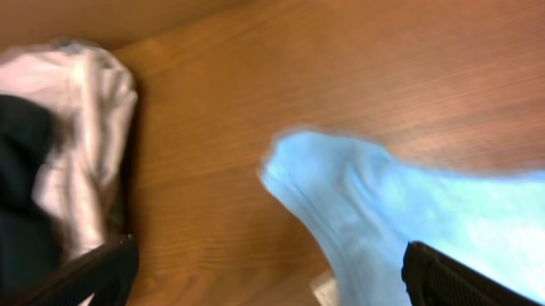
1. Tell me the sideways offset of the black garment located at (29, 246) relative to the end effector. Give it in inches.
Left 6.2 inches
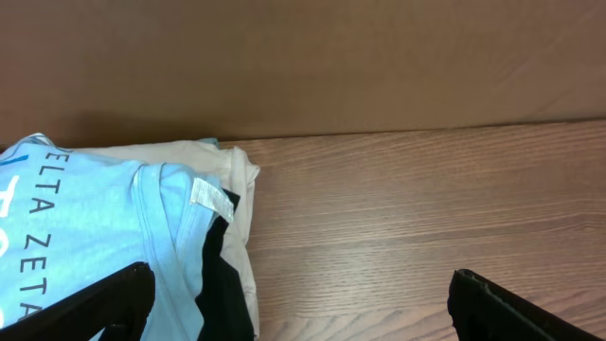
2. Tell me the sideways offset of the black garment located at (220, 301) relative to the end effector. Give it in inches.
Left 3.0 inches
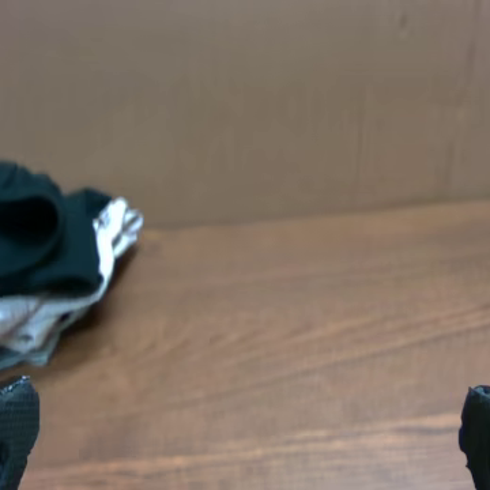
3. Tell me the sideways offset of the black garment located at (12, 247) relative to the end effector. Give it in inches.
Left 6.9 inches
